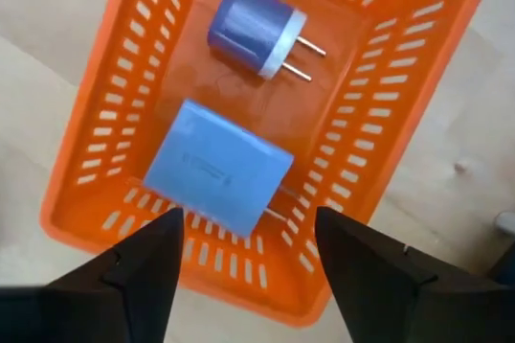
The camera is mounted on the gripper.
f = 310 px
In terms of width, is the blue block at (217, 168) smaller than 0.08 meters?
yes

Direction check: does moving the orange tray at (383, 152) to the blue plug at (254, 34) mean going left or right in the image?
left

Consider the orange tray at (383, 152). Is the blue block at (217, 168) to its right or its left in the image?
left

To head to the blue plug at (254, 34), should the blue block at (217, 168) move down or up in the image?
up

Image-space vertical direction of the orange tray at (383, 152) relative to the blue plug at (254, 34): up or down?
down

